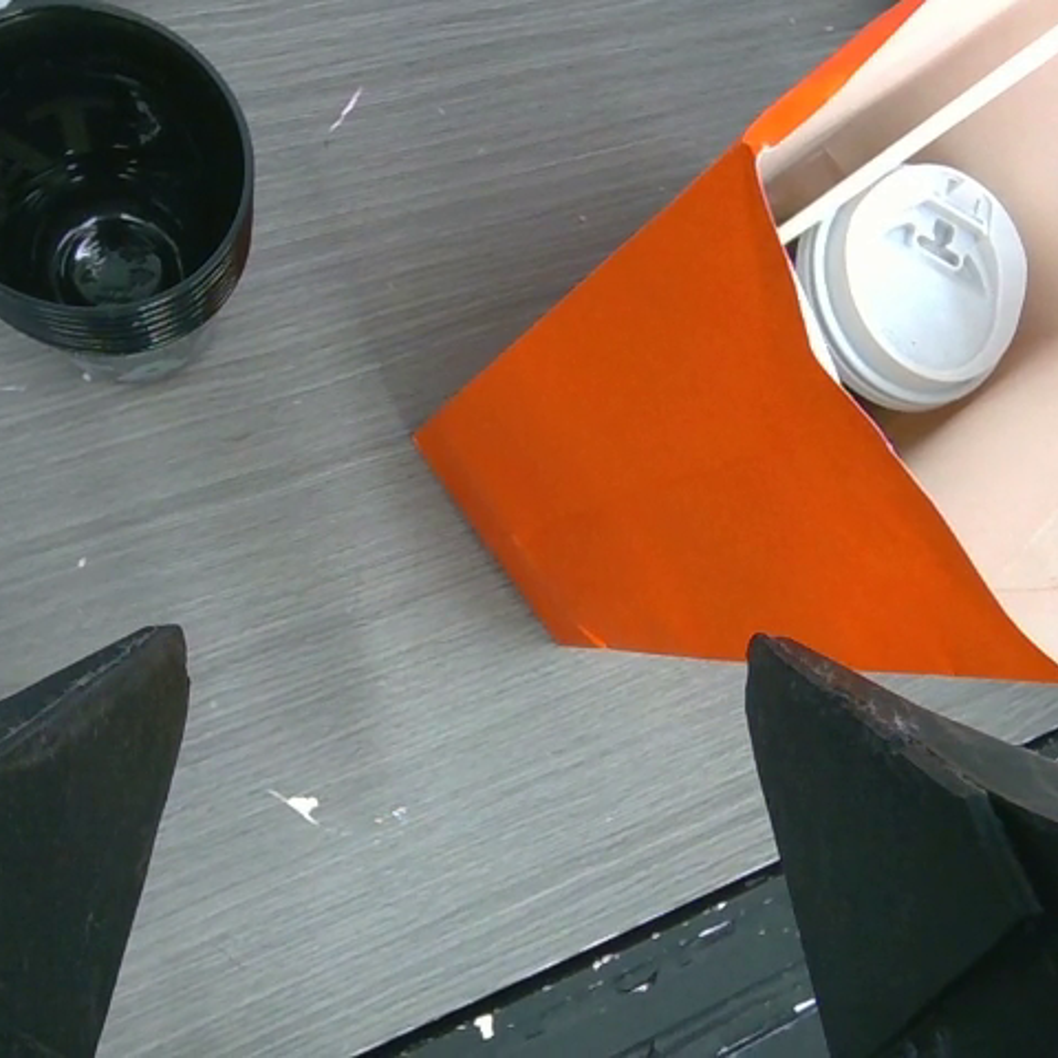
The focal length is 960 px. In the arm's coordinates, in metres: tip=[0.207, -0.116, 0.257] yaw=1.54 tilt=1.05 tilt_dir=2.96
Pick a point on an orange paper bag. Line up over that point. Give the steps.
Orange paper bag: pixel (704, 505)
Where the gripper would land: (316, 670)
Error right in the image ≈ 0.074 m
Error up in the image ≈ 0.036 m
Image right, in the arm's axes = (cos(yaw), sin(yaw)) = (cos(1.54), sin(1.54)) = (0.031, 1.000)
Image up, in the arm's axes = (-sin(yaw), cos(yaw)) = (-1.000, 0.031)
Move = error right × image right + error up × image up = 0.074 × (0.031, 1.000) + 0.036 × (-1.000, 0.031) = (-0.034, 0.075) m
Target = tip + move = (0.207, -0.116) + (-0.034, 0.075) = (0.173, -0.041) m
Distance to move = √((-0.034)² + 0.075²) = 0.082 m
Lined up to begin with (within 0.02 m)? 0.082 ≥ 0.02, so no
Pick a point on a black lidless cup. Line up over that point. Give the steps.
Black lidless cup: pixel (80, 148)
Where the gripper would land: (316, 670)
Error right in the image ≈ -0.089 m
Error up in the image ≈ 0.166 m
Image right, in the arm's axes = (cos(yaw), sin(yaw)) = (cos(1.54), sin(1.54)) = (0.031, 1.000)
Image up, in the arm's axes = (-sin(yaw), cos(yaw)) = (-1.000, 0.031)
Move = error right × image right + error up × image up = -0.089 × (0.031, 1.000) + 0.166 × (-1.000, 0.031) = (-0.169, -0.084) m
Target = tip + move = (0.207, -0.116) + (-0.169, -0.084) = (0.038, -0.200) m
Distance to move = √((-0.169)² + (-0.084)²) = 0.189 m
Lined up to begin with (within 0.02 m)? 0.189 ≥ 0.02, so no
